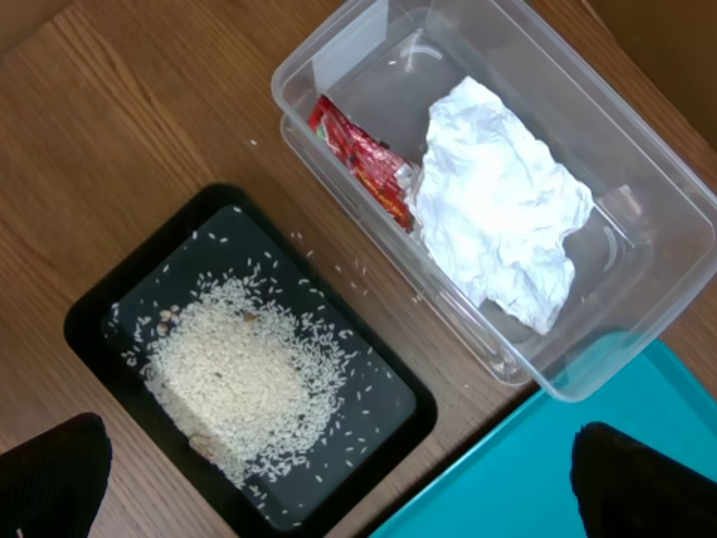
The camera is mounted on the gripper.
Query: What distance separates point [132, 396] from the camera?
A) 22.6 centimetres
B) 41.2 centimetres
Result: B) 41.2 centimetres
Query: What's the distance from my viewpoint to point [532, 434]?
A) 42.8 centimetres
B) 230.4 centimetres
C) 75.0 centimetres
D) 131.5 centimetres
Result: A) 42.8 centimetres
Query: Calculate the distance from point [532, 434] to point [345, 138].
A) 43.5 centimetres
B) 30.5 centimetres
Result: B) 30.5 centimetres
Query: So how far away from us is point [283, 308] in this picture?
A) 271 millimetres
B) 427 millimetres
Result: B) 427 millimetres
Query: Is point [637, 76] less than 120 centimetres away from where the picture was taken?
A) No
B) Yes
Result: B) Yes
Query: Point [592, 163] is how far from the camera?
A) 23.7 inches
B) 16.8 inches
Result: B) 16.8 inches
